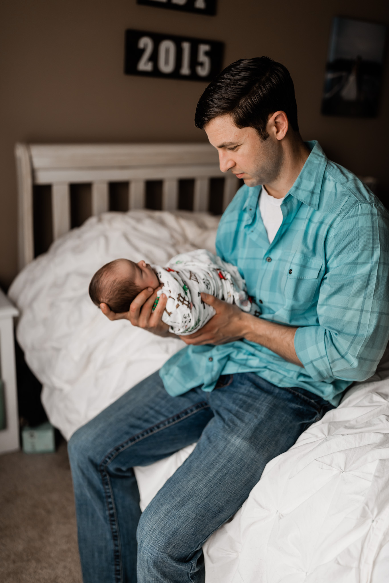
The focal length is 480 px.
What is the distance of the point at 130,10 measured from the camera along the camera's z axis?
2137 mm

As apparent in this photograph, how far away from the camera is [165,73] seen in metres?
2.30

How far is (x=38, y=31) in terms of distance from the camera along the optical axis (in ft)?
6.48

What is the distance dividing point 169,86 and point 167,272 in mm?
1484

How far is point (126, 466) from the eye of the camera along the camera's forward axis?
121cm

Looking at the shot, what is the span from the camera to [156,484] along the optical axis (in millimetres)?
1242

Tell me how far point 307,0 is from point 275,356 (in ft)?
7.60

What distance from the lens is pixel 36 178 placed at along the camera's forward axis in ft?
6.68

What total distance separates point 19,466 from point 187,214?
130 cm

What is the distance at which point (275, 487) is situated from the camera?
93 centimetres

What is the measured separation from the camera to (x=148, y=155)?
2264mm

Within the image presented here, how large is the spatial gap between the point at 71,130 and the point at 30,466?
1.46 meters

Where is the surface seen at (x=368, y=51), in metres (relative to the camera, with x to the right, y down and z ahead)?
(1.06, -1.47, 2.90)

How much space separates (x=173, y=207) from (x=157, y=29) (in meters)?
0.83

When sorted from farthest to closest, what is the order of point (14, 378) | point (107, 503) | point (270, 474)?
point (14, 378) > point (107, 503) > point (270, 474)

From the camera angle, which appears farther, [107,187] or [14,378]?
[107,187]

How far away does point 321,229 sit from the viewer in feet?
3.51

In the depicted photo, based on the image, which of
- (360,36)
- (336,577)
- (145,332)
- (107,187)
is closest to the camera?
(336,577)

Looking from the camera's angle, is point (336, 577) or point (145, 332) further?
point (145, 332)

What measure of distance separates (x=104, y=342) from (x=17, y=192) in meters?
0.94

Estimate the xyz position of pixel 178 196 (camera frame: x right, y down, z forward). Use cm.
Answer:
(-9, -52, 260)

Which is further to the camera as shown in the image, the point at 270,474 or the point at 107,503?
the point at 107,503

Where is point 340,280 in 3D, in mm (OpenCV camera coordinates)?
(307, -23, 1002)
